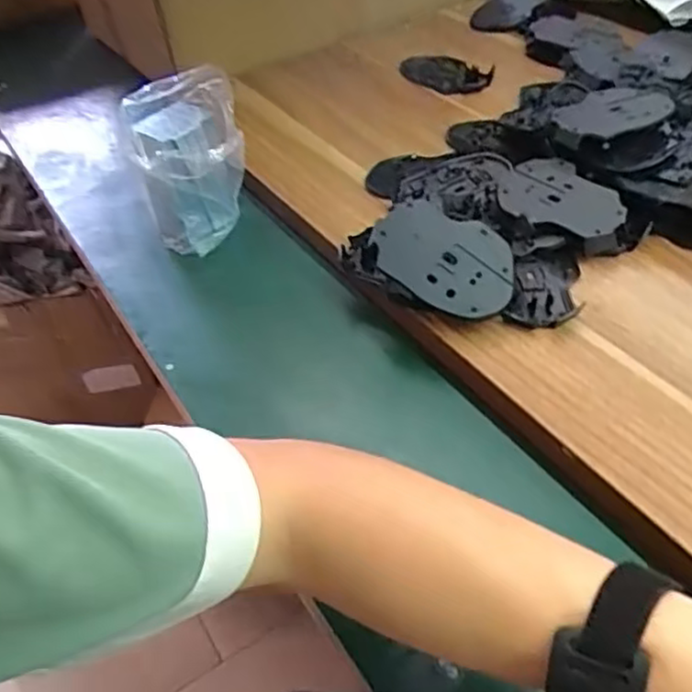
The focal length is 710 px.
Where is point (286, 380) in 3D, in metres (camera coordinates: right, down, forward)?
(-0.044, 0.026, 0.533)

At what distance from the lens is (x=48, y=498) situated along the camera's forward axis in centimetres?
26.5

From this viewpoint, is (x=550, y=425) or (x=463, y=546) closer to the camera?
(x=463, y=546)

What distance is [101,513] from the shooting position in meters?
0.279

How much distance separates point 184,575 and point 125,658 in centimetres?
95.0

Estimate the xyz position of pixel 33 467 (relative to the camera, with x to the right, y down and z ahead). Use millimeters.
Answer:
(-116, 45, 265)

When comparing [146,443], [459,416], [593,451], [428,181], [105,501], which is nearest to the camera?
[105,501]

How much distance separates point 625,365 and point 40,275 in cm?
96.6

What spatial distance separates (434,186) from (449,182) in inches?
0.65

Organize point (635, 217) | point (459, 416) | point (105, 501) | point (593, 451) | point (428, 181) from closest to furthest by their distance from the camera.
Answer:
point (105, 501), point (593, 451), point (459, 416), point (635, 217), point (428, 181)

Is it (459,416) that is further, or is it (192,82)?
(192,82)

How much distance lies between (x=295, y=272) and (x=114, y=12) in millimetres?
456

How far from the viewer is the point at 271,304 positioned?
0.579m

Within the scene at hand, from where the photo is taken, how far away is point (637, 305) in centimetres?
53.1

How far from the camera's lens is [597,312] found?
521 mm

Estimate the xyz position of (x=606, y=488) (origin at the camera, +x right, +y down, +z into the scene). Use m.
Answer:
(0.157, 0.086, 0.429)

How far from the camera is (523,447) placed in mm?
475

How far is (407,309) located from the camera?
1.739 feet

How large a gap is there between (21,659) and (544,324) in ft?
1.265

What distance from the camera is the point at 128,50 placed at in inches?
34.18

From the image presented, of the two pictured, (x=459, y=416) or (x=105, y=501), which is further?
(x=459, y=416)

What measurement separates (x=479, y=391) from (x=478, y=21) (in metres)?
0.602

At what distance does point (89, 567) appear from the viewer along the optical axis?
27.5 centimetres
